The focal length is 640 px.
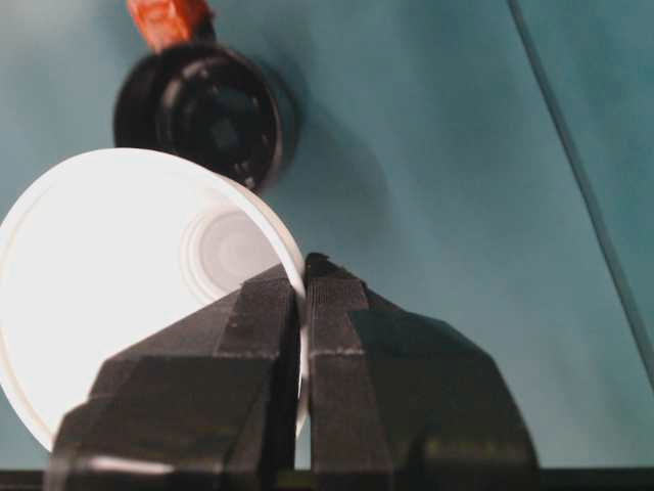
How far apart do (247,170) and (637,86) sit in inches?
7.60

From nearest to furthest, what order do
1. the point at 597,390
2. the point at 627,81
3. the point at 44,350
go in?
the point at 44,350, the point at 627,81, the point at 597,390

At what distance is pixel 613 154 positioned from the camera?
0.314 meters

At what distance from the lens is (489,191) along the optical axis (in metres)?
0.321

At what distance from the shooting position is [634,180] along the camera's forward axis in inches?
12.47

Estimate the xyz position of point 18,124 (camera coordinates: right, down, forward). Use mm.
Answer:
(-168, -79, 332)

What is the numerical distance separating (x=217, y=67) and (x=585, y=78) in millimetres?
174

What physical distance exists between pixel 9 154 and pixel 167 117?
98 millimetres

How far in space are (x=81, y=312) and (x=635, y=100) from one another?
0.900 ft

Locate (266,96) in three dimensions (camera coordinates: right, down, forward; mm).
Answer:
(-35, -85, 304)

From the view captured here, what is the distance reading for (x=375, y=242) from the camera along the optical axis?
13.02 inches

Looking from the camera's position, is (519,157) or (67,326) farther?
(519,157)

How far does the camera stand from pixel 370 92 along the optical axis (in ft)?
1.028

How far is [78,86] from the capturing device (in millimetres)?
324

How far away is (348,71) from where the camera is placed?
1.022ft

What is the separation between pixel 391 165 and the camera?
321 millimetres

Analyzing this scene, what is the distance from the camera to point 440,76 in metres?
0.309

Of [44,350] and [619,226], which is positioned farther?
[619,226]

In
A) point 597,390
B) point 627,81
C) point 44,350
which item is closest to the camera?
point 44,350

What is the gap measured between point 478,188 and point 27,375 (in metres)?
0.238

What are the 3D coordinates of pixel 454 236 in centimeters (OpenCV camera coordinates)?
(5.8, -2.0, 32.7)

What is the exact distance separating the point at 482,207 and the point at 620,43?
10.0 centimetres
